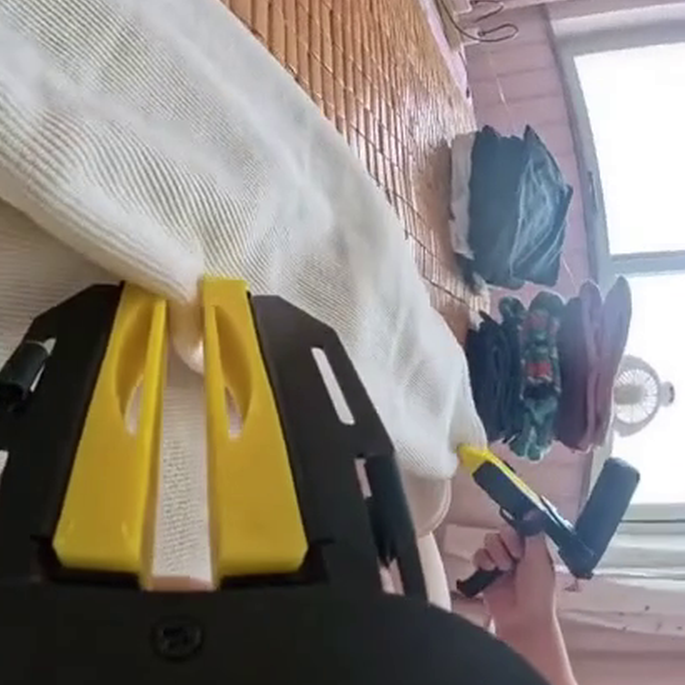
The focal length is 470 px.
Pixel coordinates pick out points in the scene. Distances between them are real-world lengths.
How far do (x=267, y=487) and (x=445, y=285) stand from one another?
30.62 inches

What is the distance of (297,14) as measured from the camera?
0.336 m

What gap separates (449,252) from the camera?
85.6 cm

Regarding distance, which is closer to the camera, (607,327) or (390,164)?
(390,164)

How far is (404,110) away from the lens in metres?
0.626

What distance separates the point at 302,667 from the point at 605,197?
2.282m

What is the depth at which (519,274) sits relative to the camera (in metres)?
0.967

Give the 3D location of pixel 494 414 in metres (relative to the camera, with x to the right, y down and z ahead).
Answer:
(0.318, 0.151, 0.983)

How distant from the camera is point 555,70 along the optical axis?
72.16 inches

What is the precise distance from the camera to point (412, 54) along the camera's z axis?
0.722 meters

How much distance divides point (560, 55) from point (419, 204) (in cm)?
182.8

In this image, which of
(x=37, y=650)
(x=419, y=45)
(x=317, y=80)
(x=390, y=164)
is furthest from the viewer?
(x=419, y=45)

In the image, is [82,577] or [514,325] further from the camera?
[514,325]

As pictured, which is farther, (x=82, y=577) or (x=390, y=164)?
(x=390, y=164)

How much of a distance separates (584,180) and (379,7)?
1586mm

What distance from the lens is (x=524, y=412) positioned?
38.49 inches

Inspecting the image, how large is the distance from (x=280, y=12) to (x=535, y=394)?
0.867 metres

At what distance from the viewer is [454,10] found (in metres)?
1.156

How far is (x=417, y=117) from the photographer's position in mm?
705

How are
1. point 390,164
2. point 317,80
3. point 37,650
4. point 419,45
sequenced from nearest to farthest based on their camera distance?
1. point 37,650
2. point 317,80
3. point 390,164
4. point 419,45

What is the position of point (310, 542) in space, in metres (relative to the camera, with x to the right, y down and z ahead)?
(-0.003, 0.030, 0.070)

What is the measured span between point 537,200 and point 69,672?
0.971 m

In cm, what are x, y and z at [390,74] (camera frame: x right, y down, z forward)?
(8.4, -35.6, 58.3)
